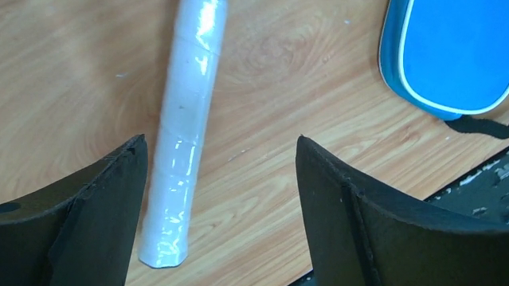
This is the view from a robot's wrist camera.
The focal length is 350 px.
Does the extended centerline of the gripper come within 5 cm of the white grip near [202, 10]? Reply YES or NO. YES.
If the hand keeps moving straight where it points, how far until the fingertips are level with the white grip? 6.3 cm.
